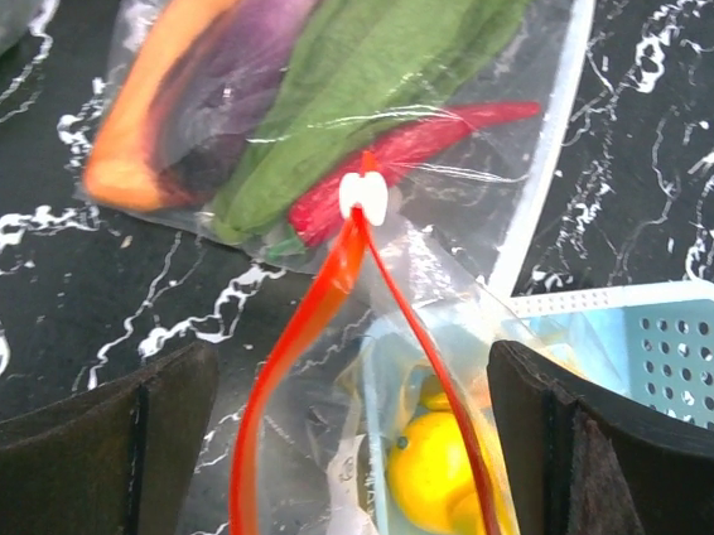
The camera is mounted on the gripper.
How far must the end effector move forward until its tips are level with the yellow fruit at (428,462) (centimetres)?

0.9 cm.

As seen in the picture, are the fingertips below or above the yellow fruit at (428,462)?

Above.

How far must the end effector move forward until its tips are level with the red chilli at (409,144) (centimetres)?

16.6 cm.

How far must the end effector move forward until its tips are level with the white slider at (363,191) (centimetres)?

3.1 cm.

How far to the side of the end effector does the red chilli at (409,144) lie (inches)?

Right 1.1 in.

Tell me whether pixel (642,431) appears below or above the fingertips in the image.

Below.

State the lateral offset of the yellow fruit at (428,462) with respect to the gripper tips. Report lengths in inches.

Right 1.2 in.

